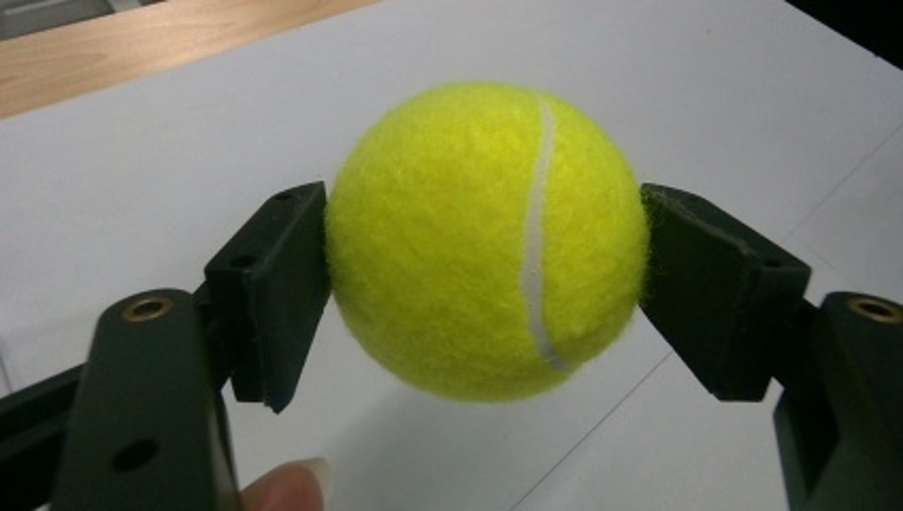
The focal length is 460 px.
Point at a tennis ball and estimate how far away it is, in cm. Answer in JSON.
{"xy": [486, 233], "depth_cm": 8.3}
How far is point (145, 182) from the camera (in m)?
0.231
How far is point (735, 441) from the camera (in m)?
0.202
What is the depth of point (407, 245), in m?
0.087
